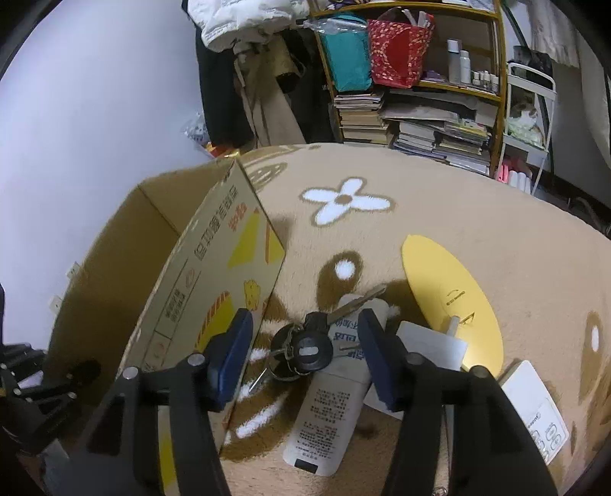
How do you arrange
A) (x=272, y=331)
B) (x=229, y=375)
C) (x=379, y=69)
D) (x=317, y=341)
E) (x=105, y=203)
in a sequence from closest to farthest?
(x=229, y=375)
(x=317, y=341)
(x=272, y=331)
(x=379, y=69)
(x=105, y=203)

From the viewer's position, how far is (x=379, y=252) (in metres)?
0.205

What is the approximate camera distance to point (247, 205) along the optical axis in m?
0.158

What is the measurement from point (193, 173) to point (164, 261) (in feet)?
0.394

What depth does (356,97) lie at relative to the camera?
0.735m

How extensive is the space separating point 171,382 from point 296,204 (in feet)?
0.804

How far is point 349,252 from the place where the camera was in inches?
8.40

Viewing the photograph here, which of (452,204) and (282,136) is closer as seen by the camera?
(452,204)

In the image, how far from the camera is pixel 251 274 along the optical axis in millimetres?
171

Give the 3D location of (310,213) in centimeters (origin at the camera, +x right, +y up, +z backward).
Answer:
(0.6, 4.4, -26.1)

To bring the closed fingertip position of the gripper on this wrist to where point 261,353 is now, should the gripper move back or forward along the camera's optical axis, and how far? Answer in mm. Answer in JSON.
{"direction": "forward", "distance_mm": 46}

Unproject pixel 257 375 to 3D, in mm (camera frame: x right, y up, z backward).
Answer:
(-38, -96, -165)

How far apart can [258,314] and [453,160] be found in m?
0.945

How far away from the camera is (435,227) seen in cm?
20.7

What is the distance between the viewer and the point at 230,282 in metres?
0.146

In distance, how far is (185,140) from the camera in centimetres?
92.0

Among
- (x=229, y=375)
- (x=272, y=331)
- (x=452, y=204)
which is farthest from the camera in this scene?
(x=452, y=204)

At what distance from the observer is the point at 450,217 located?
212mm

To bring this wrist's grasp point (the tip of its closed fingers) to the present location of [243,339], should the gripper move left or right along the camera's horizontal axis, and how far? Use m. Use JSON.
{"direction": "left", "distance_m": 0.027}

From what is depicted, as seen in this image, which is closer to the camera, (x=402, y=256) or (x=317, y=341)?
(x=317, y=341)

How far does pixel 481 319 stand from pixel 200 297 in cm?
19.3

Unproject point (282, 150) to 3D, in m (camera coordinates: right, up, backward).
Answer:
(-0.045, 0.199, -0.425)

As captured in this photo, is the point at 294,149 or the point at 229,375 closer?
the point at 229,375

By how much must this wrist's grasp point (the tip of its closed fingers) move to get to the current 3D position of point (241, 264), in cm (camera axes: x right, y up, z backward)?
(-4.5, 2.9, -2.8)

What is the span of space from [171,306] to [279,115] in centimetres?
97.5

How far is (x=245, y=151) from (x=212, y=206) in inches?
37.72

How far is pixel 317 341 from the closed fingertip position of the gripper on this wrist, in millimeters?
18
